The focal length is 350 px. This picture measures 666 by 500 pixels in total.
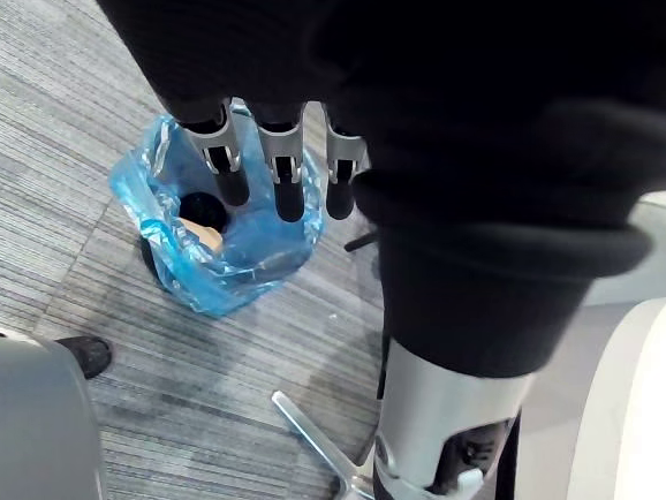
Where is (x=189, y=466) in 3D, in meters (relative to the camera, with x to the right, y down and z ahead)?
(-0.231, 0.349, 0.565)

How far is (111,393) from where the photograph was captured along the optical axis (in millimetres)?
531

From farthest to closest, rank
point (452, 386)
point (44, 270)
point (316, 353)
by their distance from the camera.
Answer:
1. point (316, 353)
2. point (44, 270)
3. point (452, 386)

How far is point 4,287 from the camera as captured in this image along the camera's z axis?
498 mm

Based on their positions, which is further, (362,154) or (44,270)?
(44,270)

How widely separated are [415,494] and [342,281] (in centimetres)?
67.7

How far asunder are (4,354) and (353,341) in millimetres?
639

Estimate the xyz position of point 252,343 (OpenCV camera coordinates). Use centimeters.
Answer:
(-14.9, 17.5, 65.0)

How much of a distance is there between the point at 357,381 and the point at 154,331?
40.1cm

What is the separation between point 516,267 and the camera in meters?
0.05

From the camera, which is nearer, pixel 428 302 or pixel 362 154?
pixel 428 302

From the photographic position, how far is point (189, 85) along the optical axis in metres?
0.07

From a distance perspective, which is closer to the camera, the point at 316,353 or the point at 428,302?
the point at 428,302

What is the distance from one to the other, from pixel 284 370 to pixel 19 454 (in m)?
0.56

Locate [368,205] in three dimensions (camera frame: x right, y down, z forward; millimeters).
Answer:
(6, -8, 63)

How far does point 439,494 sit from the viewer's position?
0.237 feet

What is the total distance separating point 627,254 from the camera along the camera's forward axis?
4.7 centimetres

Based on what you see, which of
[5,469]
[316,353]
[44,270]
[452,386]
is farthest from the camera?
[316,353]

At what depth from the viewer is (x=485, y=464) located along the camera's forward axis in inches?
2.60

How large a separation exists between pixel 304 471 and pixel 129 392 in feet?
1.11

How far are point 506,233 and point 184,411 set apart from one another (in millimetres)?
650

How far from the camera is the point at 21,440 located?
0.13 m

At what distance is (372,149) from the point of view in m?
0.06
